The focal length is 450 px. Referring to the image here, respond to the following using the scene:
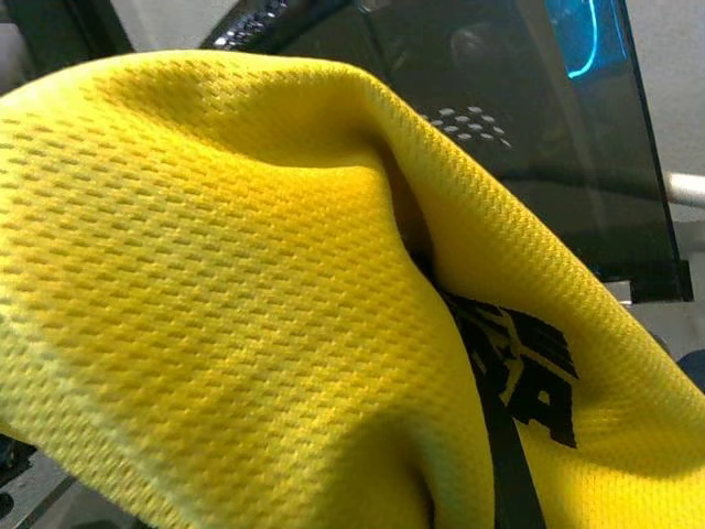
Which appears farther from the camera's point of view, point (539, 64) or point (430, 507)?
point (539, 64)

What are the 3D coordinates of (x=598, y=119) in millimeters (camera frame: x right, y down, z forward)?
(140, -80, 253)

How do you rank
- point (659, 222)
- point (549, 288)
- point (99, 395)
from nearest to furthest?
point (99, 395)
point (549, 288)
point (659, 222)

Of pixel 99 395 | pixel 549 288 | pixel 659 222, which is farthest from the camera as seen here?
pixel 659 222

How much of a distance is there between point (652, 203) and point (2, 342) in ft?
0.96

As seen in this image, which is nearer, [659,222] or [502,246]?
[502,246]

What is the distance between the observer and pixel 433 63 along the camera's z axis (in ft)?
1.01

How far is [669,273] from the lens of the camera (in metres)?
0.25

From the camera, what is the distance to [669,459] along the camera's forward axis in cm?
8.0

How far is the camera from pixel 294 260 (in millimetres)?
55

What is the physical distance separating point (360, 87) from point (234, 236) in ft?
0.09

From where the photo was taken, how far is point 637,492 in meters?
0.08

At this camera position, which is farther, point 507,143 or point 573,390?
point 507,143

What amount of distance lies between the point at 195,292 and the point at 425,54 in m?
0.30

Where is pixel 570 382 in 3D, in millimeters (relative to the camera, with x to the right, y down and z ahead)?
(40, 23, 82)

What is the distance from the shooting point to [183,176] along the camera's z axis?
5.4cm

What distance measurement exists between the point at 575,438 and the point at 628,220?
221 mm

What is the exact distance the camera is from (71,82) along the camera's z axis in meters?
0.05

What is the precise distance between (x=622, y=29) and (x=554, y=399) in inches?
8.82

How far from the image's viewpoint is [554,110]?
26.6cm

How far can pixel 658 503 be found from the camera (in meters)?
0.08

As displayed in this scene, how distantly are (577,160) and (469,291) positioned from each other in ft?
0.77

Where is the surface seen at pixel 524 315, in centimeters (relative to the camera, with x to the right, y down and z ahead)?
(2.9, 1.0, 7.6)
